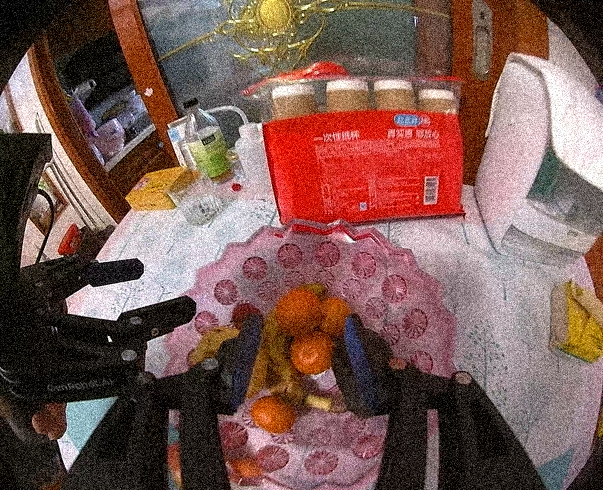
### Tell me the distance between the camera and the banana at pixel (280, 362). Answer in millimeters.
I'd estimate 210 mm.

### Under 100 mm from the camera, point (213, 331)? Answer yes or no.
No.

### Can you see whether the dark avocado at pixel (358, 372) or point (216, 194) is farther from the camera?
It would be point (216, 194).

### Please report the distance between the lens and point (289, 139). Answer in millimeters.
I'd estimate 249 mm.

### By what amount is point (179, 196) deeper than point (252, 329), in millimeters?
Around 233 mm deeper.

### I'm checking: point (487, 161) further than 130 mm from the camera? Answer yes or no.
Yes.

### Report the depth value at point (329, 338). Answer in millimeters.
Somewhere near 212 mm.

